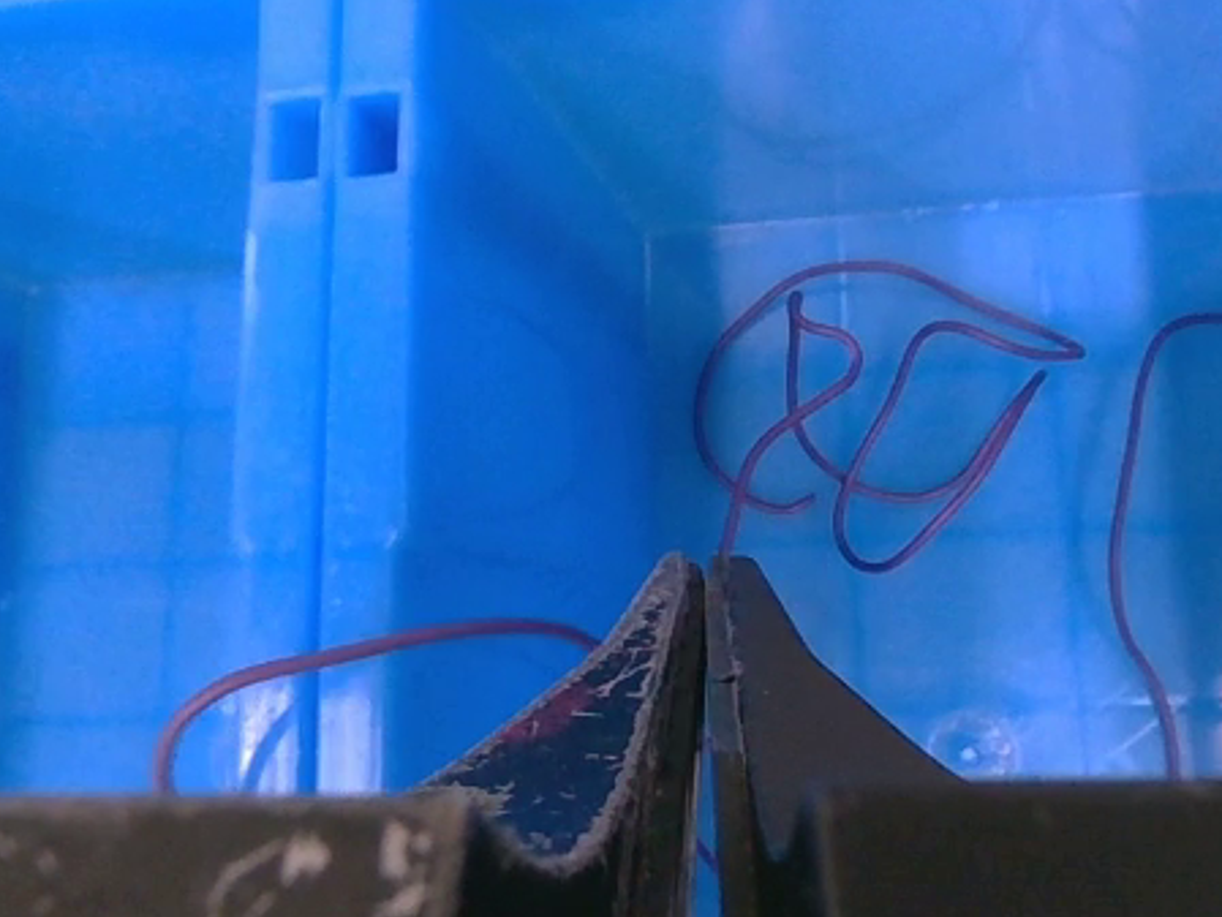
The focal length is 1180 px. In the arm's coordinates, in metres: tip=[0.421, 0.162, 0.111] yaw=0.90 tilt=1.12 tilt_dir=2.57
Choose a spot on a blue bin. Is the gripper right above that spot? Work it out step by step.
Blue bin: pixel (183, 248)
Spot straight below the gripper: (804, 621)
Offset right in the image: about -0.137 m
Offset up in the image: about 0.083 m
Image right, in the arm's axes = (cos(yaw), sin(yaw)) = (cos(0.90), sin(0.90)) = (0.622, 0.783)
Image up, in the arm's axes = (-sin(yaw), cos(yaw)) = (-0.783, 0.622)
Move = offset right * image right + offset up * image up = -0.137 * (0.622, 0.783) + 0.083 * (-0.783, 0.622) = (-0.150, -0.056) m
Target = tip + move = (0.421, 0.162) + (-0.150, -0.056) = (0.271, 0.106) m
Distance to move = sqrt((-0.150)^2 + (-0.056)^2) = 0.160 m
Lined up (within 0.02 m)? 0.160 >= 0.02, so no
